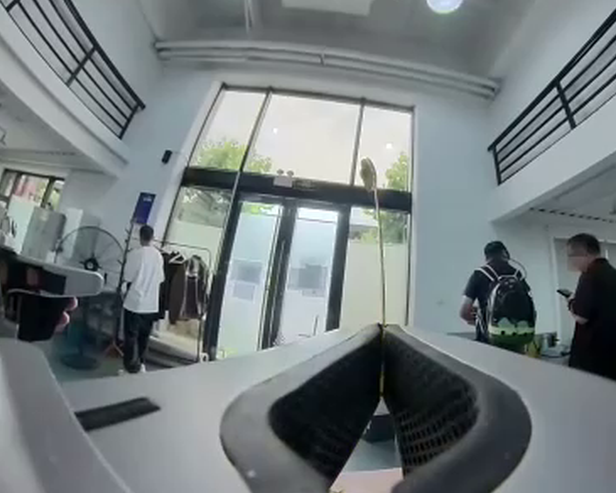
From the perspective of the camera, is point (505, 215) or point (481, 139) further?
point (481, 139)

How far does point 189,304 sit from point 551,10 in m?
5.715

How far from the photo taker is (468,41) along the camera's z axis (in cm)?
290.4

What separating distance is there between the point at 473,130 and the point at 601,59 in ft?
7.469

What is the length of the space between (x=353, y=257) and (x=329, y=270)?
1.161ft

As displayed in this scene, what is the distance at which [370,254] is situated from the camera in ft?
10.918

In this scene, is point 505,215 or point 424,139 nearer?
point 505,215

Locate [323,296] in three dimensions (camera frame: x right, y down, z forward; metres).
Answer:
(0.180, 0.634, 3.296)

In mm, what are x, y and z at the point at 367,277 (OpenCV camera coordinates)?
(747, 418, 3271)

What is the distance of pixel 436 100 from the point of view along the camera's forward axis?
11.136ft

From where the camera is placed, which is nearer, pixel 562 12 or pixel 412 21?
pixel 562 12

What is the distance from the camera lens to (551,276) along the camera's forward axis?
8.561 ft

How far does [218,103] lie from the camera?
400.1 cm

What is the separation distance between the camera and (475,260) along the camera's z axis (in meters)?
2.848

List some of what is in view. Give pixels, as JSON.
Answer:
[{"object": "thin handle", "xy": [382, 259]}]

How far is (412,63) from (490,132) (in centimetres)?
173.2

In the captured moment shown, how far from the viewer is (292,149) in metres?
3.729

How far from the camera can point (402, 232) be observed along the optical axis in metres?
3.343
